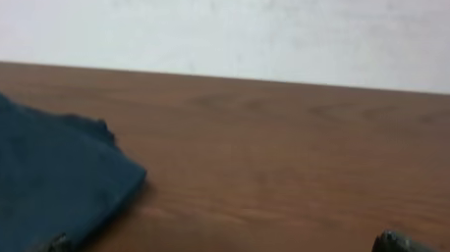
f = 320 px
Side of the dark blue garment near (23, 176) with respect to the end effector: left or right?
Left.
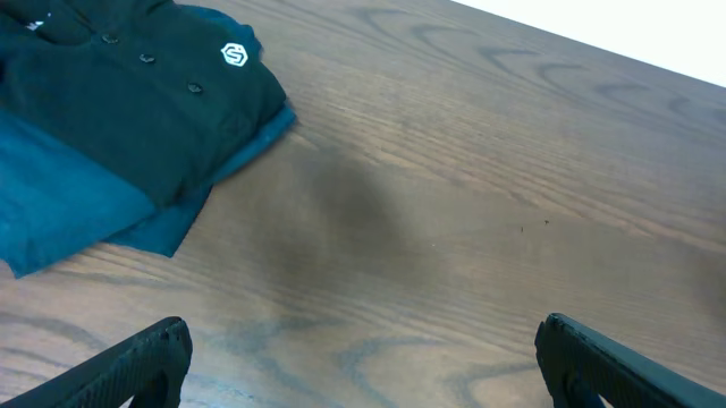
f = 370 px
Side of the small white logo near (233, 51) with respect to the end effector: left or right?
Left.
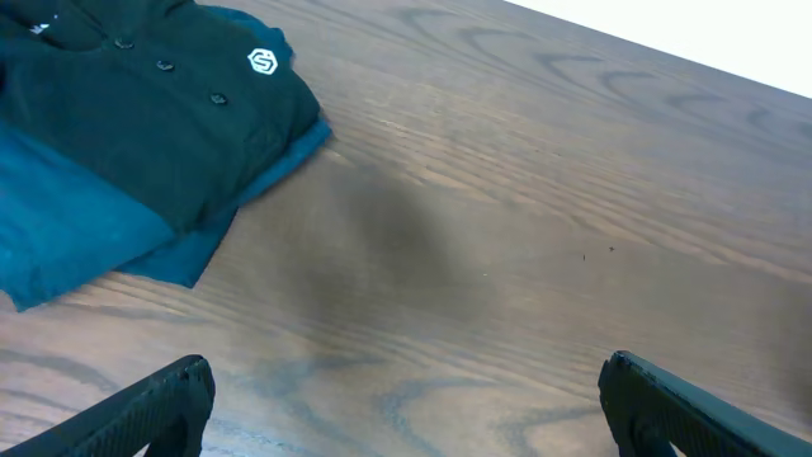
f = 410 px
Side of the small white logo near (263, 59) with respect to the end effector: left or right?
Left.
